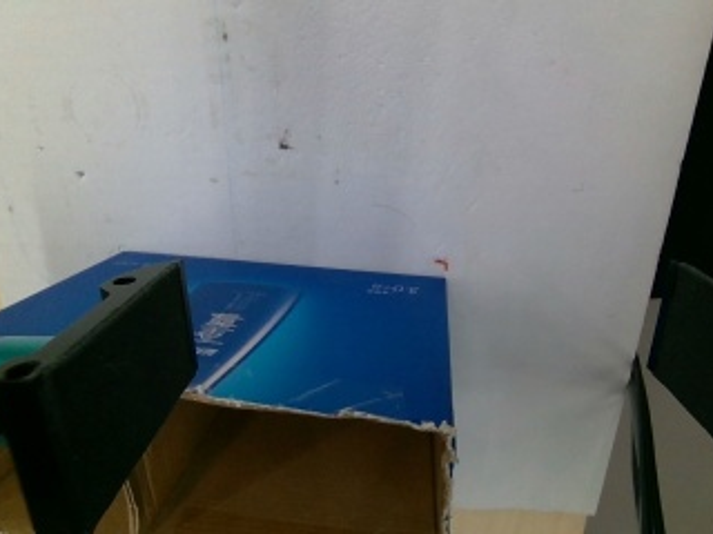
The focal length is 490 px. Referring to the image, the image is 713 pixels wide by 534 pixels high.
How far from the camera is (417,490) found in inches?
11.13

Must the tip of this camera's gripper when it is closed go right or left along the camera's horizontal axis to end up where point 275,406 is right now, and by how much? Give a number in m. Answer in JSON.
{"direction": "left", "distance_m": 0.049}

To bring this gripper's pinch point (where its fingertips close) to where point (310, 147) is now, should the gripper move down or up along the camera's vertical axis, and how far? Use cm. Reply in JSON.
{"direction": "up", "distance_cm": 8.7}

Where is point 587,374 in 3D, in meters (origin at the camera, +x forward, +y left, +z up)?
(0.357, -0.175, -0.082)

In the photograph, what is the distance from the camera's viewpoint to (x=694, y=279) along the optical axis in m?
0.085

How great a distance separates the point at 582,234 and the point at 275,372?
225mm

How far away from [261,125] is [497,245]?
0.180 meters

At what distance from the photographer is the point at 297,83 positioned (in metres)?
0.313

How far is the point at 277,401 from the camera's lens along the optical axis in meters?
0.205

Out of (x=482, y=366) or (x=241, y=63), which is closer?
(x=241, y=63)

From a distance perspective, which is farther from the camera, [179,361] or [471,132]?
[471,132]

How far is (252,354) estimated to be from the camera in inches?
9.45

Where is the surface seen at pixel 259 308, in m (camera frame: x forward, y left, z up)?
(0.288, 0.057, -0.024)

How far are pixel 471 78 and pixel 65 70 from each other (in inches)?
10.57

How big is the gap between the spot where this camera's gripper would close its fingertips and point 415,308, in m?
0.184

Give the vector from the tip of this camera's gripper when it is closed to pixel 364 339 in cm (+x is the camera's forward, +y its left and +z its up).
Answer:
(14.5, 1.1, -3.1)

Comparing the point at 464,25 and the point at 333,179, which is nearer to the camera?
the point at 464,25

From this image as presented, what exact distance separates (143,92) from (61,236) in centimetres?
13.3

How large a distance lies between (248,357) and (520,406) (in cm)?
23.6

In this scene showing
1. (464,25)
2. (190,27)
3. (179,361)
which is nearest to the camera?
(179,361)

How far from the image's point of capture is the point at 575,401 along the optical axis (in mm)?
366

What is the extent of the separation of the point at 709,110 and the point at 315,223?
0.990 ft

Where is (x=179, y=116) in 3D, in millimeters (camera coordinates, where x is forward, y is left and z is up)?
(331, 119, 101)

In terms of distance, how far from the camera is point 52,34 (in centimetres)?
32.5

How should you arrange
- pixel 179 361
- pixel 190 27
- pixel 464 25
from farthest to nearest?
pixel 190 27 > pixel 464 25 > pixel 179 361

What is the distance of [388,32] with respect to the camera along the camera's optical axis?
11.63 inches

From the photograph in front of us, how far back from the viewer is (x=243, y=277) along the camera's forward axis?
33.4 centimetres
